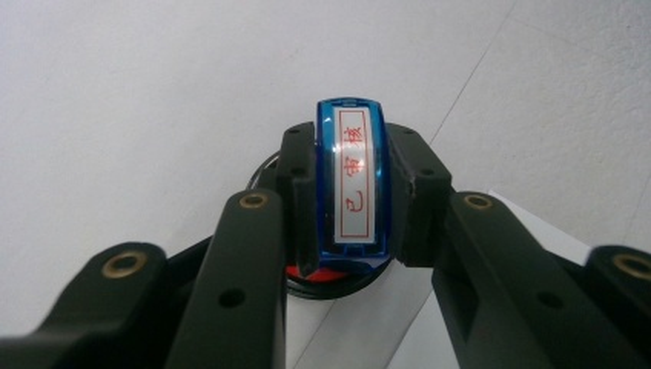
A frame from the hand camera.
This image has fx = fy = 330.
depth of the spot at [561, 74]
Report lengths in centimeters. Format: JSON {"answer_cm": 17.1}
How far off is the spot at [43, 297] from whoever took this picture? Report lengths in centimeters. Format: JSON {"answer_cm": 14.6}
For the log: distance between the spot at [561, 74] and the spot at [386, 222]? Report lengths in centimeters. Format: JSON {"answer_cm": 14.2}
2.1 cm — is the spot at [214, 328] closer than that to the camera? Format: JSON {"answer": false}
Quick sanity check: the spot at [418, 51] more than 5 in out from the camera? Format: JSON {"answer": true}
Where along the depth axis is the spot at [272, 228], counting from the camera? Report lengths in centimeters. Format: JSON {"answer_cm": 7.1}
